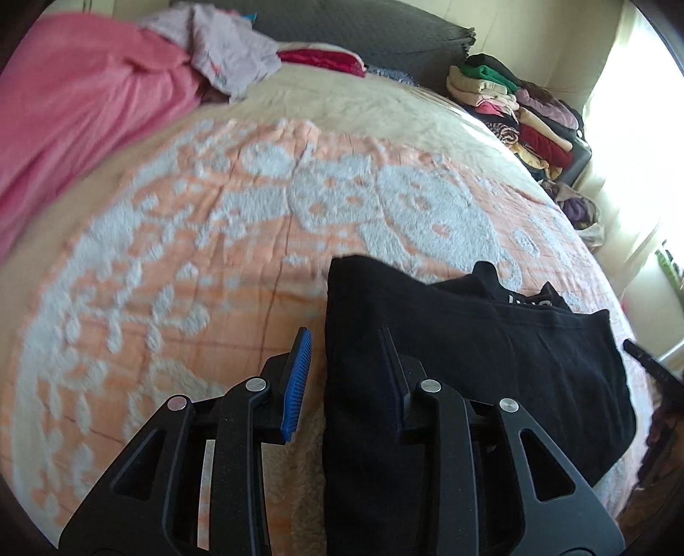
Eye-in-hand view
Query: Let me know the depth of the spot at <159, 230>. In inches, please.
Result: 7.8in
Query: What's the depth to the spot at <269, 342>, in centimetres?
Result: 16.2cm
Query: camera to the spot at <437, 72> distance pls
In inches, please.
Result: 53.3in
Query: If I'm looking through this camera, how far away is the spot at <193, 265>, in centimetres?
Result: 18.2cm
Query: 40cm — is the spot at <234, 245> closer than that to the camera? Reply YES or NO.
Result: YES
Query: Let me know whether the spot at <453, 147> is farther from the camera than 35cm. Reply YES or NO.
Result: YES
